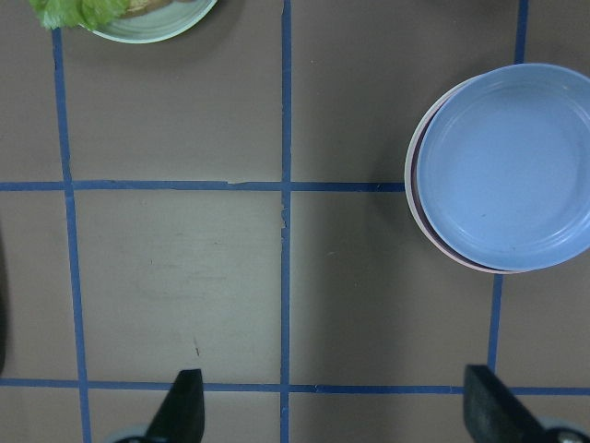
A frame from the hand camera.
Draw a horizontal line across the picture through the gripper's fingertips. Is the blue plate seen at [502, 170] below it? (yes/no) No.
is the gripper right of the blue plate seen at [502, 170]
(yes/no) no
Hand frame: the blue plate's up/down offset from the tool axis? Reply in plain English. 80mm up in the tool frame.
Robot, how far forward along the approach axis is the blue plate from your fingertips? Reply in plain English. About 310mm along the axis.
